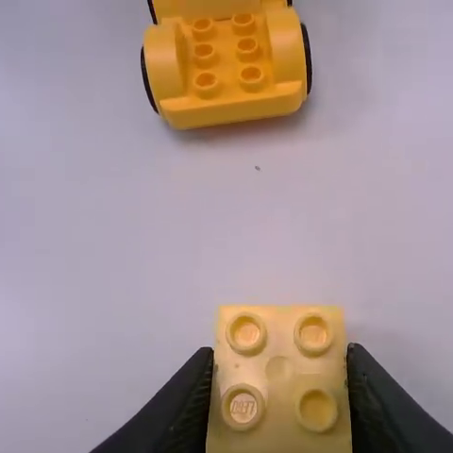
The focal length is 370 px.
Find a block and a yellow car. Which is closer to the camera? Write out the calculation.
Block: at (279, 392), depth ~ 8.4 cm
Yellow car: at (223, 61), depth ~ 13.6 cm
Depths: 8.4 < 13.6
Closer: block
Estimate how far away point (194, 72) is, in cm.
13.3
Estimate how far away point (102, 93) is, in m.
0.162
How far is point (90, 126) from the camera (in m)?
0.153
